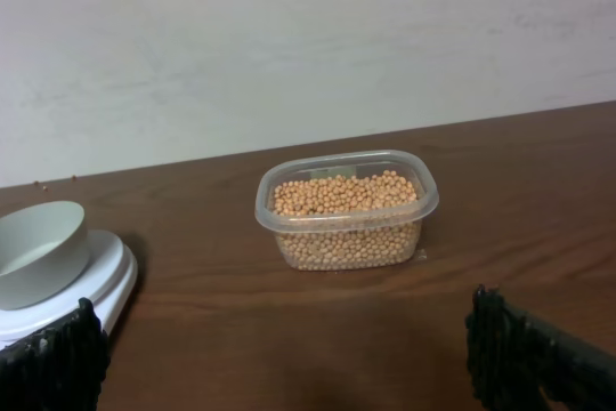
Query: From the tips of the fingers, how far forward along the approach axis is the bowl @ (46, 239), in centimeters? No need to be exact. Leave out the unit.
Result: 26
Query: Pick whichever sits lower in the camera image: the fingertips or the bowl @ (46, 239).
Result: the fingertips
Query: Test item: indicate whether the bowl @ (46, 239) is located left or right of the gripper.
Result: left
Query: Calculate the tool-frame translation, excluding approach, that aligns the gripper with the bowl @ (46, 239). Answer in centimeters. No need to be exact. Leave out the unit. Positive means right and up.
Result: -24, -12
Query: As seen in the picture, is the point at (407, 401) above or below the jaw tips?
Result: below
